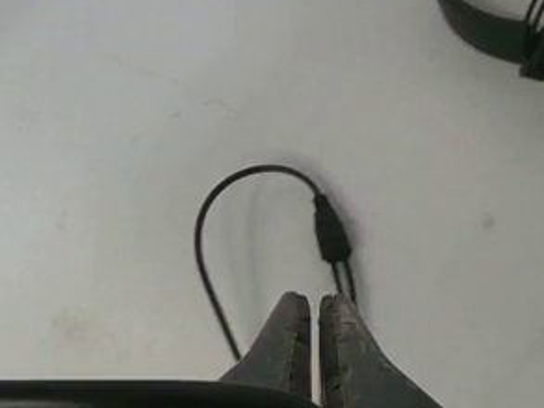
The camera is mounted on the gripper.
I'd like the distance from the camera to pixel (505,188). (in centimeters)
35.1 centimeters
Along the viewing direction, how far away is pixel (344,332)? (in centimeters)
12.0 centimeters
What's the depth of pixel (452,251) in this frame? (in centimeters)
34.7 centimeters
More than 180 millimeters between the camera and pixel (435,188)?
yes
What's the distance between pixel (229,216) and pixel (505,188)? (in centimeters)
13.8 centimeters
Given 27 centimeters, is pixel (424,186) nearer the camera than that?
no
